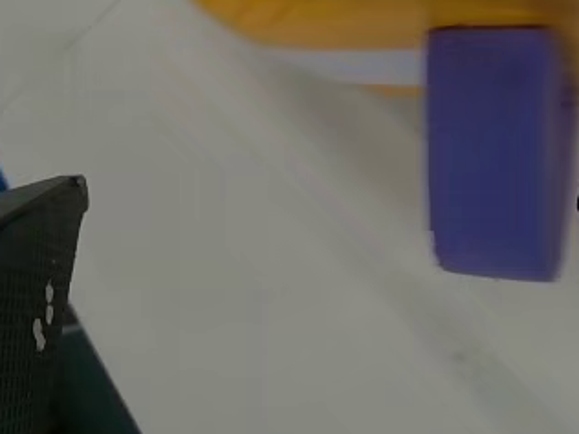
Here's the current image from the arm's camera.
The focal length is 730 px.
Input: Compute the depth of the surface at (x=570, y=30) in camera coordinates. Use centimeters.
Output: about 11.5 cm
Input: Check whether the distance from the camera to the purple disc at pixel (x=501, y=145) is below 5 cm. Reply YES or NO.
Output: NO
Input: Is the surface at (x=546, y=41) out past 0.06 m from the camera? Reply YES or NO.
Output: YES
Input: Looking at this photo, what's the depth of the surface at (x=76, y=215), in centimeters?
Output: about 9.8 cm
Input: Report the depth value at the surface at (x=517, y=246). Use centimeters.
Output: about 13.4 cm
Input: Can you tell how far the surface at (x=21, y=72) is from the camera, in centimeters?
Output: about 32.1 cm
